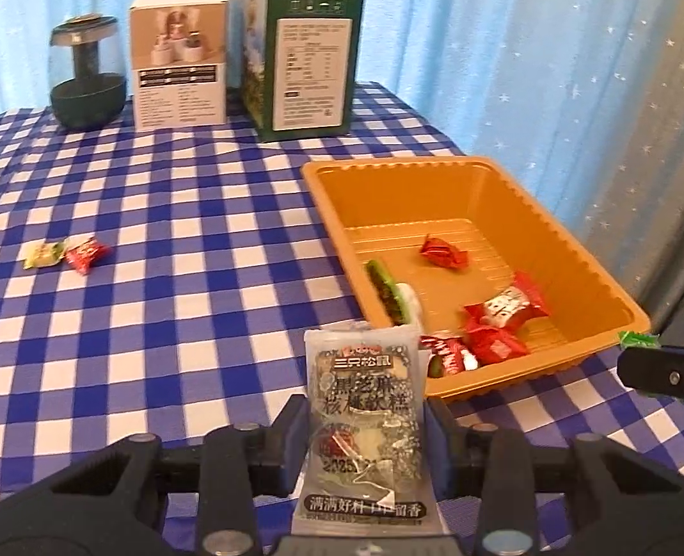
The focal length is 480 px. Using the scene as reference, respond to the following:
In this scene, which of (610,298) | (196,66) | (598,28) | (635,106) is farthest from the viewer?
(635,106)

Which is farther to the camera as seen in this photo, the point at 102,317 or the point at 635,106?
the point at 635,106

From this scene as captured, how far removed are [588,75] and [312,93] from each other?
27.31 inches

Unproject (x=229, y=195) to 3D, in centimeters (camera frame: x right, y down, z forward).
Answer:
(-12.4, -9.0, 51.1)

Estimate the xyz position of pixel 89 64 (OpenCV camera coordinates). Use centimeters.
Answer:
(-38.1, -31.9, 59.3)

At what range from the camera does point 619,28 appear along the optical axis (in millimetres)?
830

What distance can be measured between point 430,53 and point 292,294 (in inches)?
28.96

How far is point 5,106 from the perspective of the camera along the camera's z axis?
2.865 ft

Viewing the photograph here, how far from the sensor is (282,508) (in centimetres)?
25.3

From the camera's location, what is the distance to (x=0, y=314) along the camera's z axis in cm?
34.7

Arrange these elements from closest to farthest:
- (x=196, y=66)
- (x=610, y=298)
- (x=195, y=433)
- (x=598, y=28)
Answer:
(x=195, y=433), (x=610, y=298), (x=196, y=66), (x=598, y=28)

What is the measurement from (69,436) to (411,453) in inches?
10.17

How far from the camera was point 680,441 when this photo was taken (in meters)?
0.308

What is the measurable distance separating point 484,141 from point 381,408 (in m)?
0.983

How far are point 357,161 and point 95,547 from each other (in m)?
0.442

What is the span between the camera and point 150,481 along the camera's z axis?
80 millimetres

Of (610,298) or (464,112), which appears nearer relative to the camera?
(610,298)

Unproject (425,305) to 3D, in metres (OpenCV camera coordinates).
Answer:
(0.073, 0.024, 0.412)

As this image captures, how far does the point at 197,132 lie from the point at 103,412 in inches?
17.86

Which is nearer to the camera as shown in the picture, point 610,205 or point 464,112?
point 464,112

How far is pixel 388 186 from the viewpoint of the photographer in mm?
478

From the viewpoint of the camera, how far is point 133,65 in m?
0.572

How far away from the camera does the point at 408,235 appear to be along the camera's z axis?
48.9 cm
